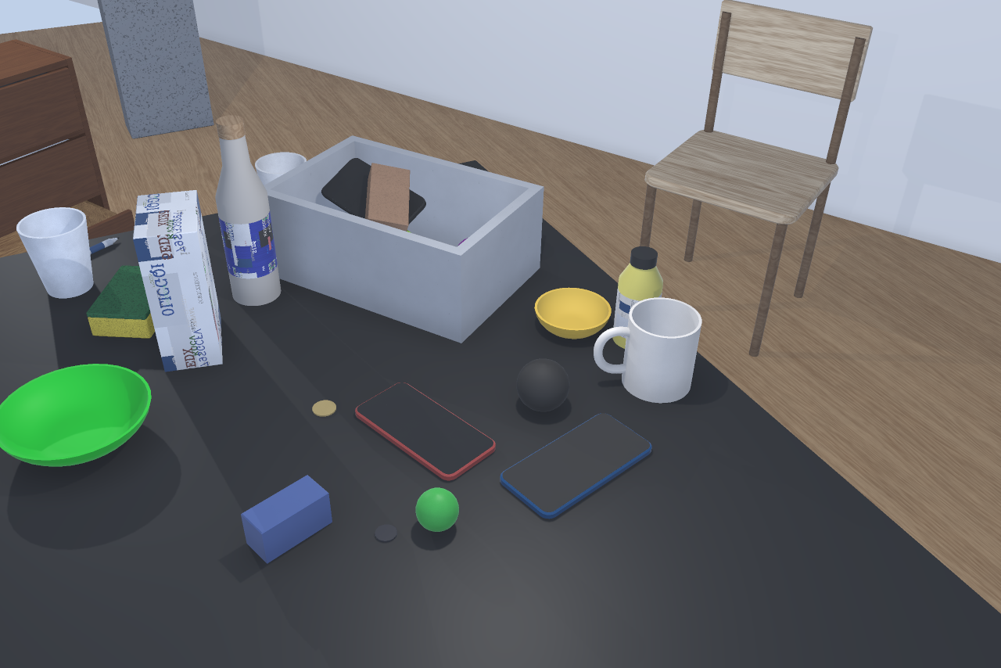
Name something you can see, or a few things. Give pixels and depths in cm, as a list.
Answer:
- bowl [572,312]: 114.7 cm
- box [388,195]: 114.4 cm

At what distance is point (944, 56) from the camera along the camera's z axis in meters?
2.937

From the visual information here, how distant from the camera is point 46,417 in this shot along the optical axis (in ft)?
3.169

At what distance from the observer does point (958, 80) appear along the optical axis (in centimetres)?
294.6

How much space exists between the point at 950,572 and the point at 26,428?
0.900m

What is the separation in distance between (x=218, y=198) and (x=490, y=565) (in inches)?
21.58

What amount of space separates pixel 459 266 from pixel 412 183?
0.876ft

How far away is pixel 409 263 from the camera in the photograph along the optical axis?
42.32 inches

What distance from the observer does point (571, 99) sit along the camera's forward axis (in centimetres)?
379.3

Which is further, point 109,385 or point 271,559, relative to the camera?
point 109,385

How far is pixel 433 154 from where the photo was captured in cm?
376.5

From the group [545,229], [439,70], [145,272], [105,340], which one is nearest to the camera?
[145,272]

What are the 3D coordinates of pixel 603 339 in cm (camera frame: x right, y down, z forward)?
(11.0, 0.6, 99.7)

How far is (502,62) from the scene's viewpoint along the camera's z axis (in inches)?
153.46

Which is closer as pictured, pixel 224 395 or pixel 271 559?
pixel 271 559

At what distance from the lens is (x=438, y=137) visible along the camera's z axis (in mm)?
3906

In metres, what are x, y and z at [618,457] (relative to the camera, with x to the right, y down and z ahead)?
(0.118, 0.124, 0.930)

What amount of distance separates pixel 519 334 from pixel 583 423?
0.182 meters
